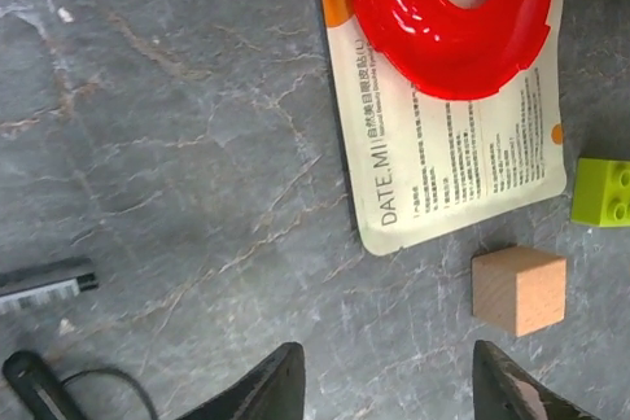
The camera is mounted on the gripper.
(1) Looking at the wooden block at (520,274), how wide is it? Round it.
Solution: Roughly 4 cm.
